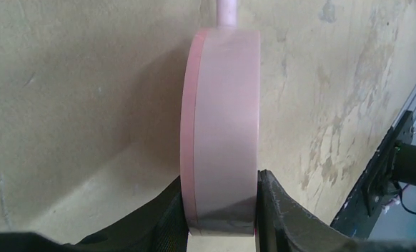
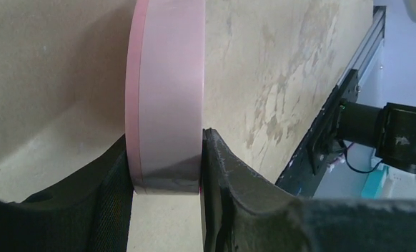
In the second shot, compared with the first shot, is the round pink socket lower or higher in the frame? higher
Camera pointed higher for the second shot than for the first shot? no
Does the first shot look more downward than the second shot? no
